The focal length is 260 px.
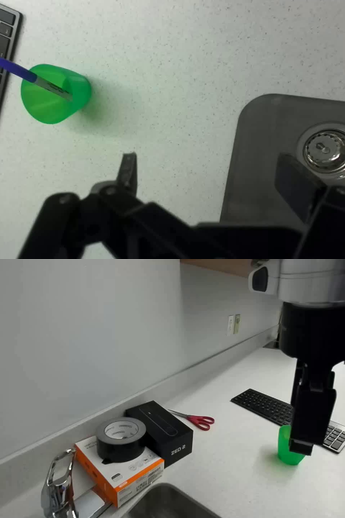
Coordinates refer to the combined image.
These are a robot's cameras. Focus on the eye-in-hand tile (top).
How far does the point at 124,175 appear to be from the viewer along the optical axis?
0.130m

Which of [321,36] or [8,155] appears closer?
[321,36]

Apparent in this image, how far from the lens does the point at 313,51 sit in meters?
0.349

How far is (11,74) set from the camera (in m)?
0.422

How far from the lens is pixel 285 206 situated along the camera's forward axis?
15.69 inches

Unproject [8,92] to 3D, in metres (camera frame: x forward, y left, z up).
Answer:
(0.430, 0.280, 0.063)

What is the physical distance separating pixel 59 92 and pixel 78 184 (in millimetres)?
184

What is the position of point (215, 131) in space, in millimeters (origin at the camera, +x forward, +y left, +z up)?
(392, -62, -2)

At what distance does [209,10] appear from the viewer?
0.356 m

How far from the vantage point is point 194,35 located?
36.5cm

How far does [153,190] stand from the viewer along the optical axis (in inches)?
16.99

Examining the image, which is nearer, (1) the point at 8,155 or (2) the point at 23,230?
(1) the point at 8,155

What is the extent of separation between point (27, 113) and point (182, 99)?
0.265 m

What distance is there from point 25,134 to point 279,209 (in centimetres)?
43.1

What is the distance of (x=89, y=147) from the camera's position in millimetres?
431

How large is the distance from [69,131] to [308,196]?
381mm

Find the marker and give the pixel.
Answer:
[17,70]

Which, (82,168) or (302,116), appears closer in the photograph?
(302,116)
